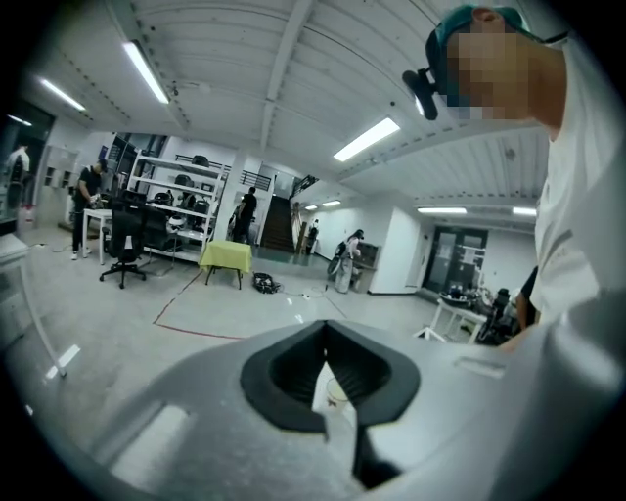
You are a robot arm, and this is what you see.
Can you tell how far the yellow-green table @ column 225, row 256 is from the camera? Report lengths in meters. Looks like 2.212 m.
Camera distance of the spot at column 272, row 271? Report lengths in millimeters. That's 3819 mm.
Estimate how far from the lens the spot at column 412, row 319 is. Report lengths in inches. Its depth is about 112.7 in.
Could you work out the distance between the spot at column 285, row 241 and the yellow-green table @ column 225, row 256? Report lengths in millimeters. Straight line: 4084 mm.
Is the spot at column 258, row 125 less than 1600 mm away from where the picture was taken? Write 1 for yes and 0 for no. 0
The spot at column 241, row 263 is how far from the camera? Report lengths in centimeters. Looks like 232.6 cm.
